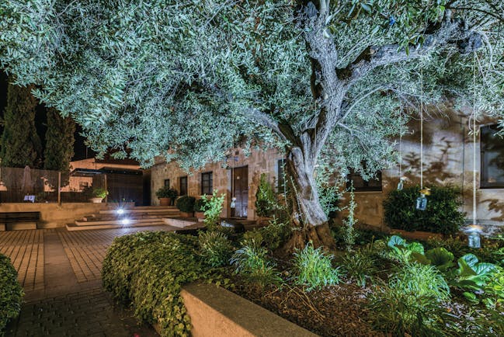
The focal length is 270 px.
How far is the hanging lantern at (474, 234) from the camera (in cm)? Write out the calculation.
Edges: (473, 224), (473, 248)
Actual size ≈ 28.1 cm
Size in the image = 248 − 224 = 24 px
Distance = focal length × actual size ÷ size in the image = 270 × 28.1 ÷ 24 = 316.1 cm
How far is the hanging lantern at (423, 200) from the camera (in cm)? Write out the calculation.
Edges: (426, 187), (419, 210)
Actual size ≈ 35.2 cm
Size in the image = √((426 − 419)² + (210 − 187)²) = 24 px
Distance = focal length × actual size ÷ size in the image = 270 × 35.2 ÷ 24 = 396.0 cm
